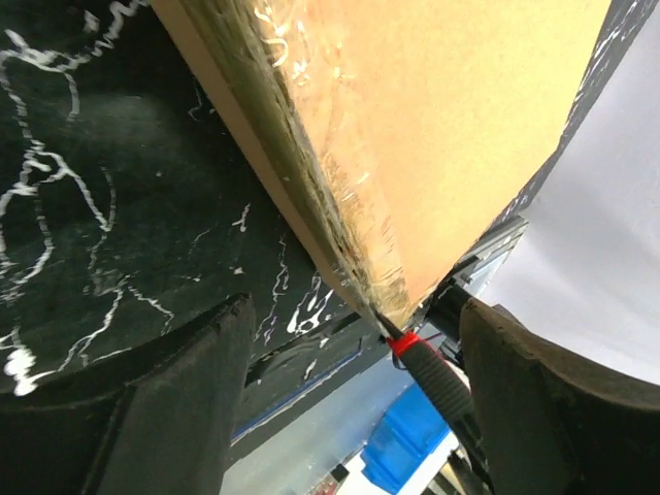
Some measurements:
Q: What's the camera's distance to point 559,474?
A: 74 millimetres
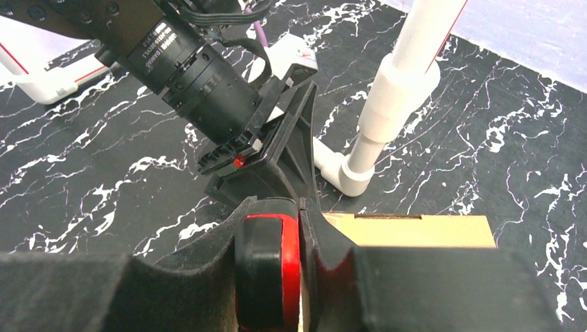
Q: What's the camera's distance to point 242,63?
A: 448 millimetres
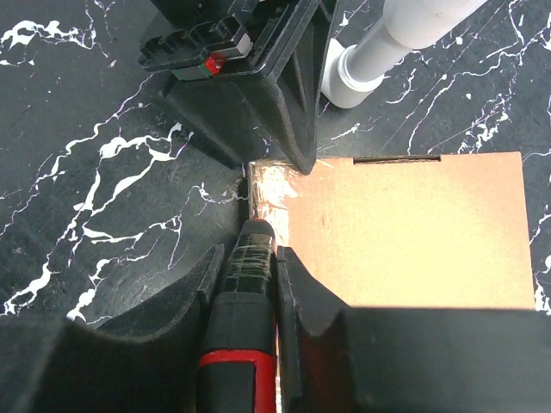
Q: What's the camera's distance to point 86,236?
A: 267 millimetres
